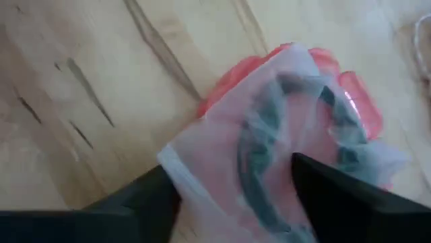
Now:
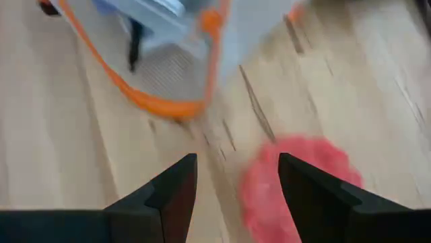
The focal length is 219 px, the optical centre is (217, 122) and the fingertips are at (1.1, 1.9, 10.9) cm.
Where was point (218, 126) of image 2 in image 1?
[62, 79]
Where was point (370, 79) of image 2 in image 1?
out of view
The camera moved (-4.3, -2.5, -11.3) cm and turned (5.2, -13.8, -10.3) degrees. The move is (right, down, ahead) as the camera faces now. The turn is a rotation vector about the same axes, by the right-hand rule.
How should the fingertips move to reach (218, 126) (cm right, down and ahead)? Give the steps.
Same point in image 1: (62, 79)
Lens distortion: small
Corrected for the turn = (62, 79) rotated by (-5.2, 13.8, 10.3) degrees = (139, 84)
Shift in x = 139 − 218 = -79 px
Pixels from centre = 139 − 217 = -78 px
Depth = (focal length × move right − pixels from centre × move ahead) / shift = (219 × (-4.3) − (-78) × (-11.3)) / (-79) = (-941.7 − 881.4) / (-79) = -1823.1 / (-79) = 23.1 cm
Right of the camera = (x − centre x) × depth / focal length = (218 − 217) × 23.1 / 219 = 0.1 cm
Down from the camera = (y − centre y) × depth / focal length = (126 − 122) × 23.1 / 219 = 0.4 cm
From the fingertips = (right, down, depth) − fingertips = (0.1, 0.4, 23.1) − (1.1, 1.9, 10.9) = (-1.0, -1.5, 12.2) cm
Would the fingertips close on that exact spot? no
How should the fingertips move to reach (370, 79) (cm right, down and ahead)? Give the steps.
Same point in image 1: out of view, so can't triangulate
Depth by eye ≈ 26.3 cm
Right of the camera ≈ 18.6 cm
Down from the camera ≈ -5.2 cm
From the fingertips = (right, down, depth) − fingertips = (18.6, -5.2, 26.3) − (1.1, 1.9, 10.9) = (17.5, -7.1, 15.4) cm
Would the fingertips close on that exact spot? no
